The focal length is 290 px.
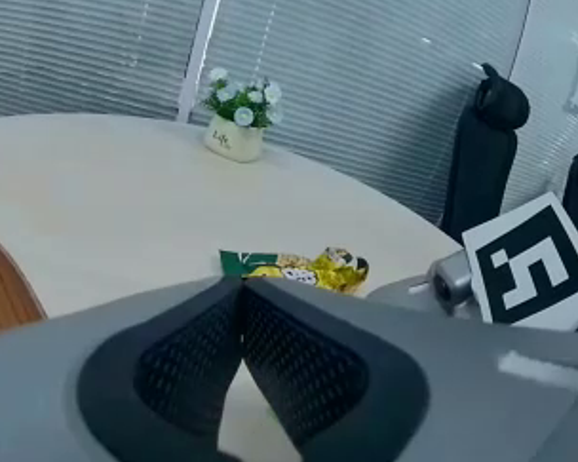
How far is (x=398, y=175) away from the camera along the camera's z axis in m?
0.987

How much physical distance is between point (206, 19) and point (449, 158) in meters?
0.953

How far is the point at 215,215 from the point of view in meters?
0.384

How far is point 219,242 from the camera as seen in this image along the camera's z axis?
0.344 m

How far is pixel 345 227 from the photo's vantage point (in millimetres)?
486

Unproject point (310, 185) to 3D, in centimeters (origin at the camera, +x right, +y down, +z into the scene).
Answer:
(4.5, -9.1, 58.5)

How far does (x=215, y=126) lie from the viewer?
0.545 meters

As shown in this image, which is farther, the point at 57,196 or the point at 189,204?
the point at 189,204

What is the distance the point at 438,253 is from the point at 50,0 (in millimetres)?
1098

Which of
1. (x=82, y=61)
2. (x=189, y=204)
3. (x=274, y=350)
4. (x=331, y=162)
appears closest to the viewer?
(x=274, y=350)

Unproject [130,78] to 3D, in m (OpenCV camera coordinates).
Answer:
(-0.429, -0.395, 0.620)

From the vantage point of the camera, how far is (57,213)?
0.261m

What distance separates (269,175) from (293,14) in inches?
18.22

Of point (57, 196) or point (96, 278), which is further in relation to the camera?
point (57, 196)

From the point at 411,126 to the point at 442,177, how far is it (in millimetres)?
269

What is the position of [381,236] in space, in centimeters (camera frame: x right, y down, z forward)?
(15.4, 1.3, 49.4)

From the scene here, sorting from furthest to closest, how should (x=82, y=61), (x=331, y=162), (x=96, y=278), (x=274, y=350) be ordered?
(x=331, y=162) > (x=82, y=61) > (x=96, y=278) > (x=274, y=350)

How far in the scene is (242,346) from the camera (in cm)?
11.6

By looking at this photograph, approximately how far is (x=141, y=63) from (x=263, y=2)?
374mm

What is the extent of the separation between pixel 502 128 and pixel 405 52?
0.450 meters

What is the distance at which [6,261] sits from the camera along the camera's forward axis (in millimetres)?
112

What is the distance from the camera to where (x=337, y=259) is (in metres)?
0.322

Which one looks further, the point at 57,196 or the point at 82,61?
the point at 82,61
